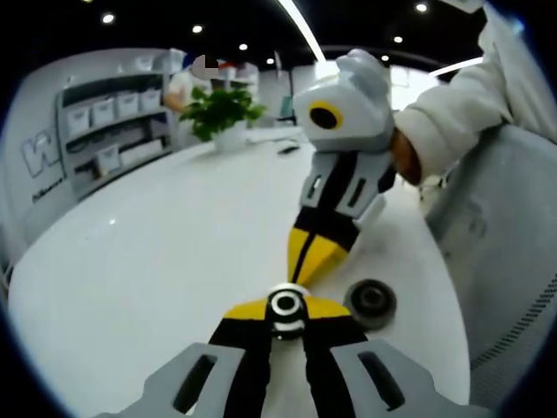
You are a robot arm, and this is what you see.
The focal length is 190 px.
what is distance of the wheel seen at <286, 301> to the camera
Measure in mm. A rough figure will do. Just the number.
124

checking depth order, point <296, 81> or the green plant seen at <221, 111> nearer the camera?
green plant seen at <221, 111>

How far from the camera would you say point <313, 266> is? Measure in mm. A rough figure will do. Just the number.
135

Relative to the camera, is point <377, 93> farther off than point <163, 154>?
No.

